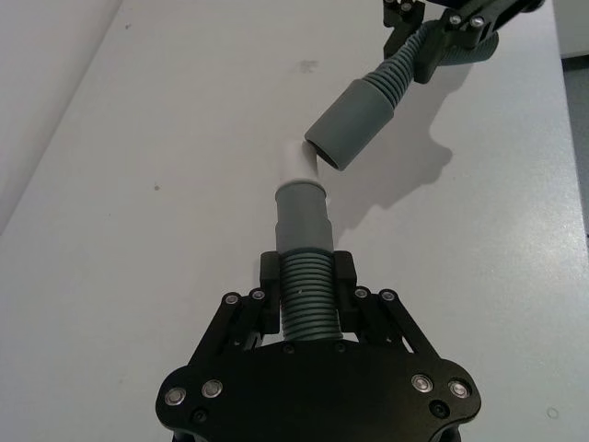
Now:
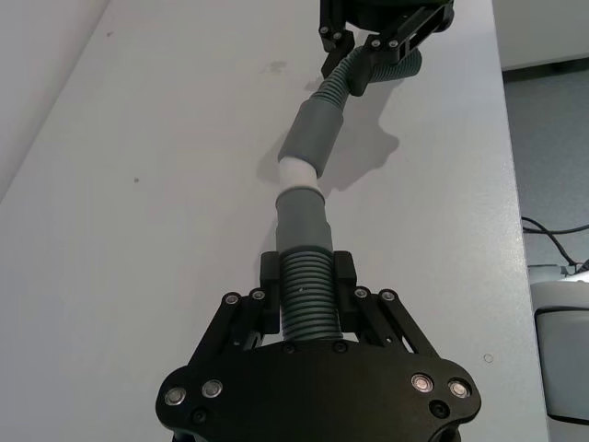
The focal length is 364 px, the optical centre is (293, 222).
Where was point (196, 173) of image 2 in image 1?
[224, 186]
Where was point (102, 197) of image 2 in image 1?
[123, 212]
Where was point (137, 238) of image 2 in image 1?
[162, 261]
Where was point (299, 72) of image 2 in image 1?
[334, 72]
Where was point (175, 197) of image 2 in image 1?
[202, 214]
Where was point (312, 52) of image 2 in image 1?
[348, 49]
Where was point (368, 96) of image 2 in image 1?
[413, 100]
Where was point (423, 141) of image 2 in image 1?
[479, 154]
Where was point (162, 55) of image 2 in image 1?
[184, 52]
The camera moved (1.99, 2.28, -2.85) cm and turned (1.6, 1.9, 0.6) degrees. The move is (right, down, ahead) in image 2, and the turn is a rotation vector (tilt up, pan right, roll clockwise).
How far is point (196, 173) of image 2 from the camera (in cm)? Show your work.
Match in image 1: (224, 186)
Lens distortion: small
With the camera's turn undone = (224, 186) rotated by (-1.6, -1.9, -0.6) degrees = (211, 197)
Disparity in y = 197 - 173 = 24 px
Pixels from centre = 197 - 222 = -25 px
Depth = (focal length * move down - pixels from centre * move ahead) / disparity = (364 * 2.28 - (-25) * (-2.85)) / 24 = (829.92 - 71.25) / 24 = 758.67 / 24 = 31.6 cm
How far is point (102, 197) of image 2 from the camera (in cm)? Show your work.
Match in image 1: (123, 212)
Lens distortion: small
With the camera's turn undone = (123, 212) rotated by (-1.6, -1.9, -0.6) degrees = (108, 224)
Disparity in y = 224 - 197 = 27 px
Pixels from centre = 224 - 222 = 2 px
Depth = (focal length * move down - pixels from centre * move ahead) / disparity = (364 * 2.28 - 2 * (-2.85)) / 27 = (829.92 - (-5.7)) / 27 = 835.62 / 27 = 30.9 cm
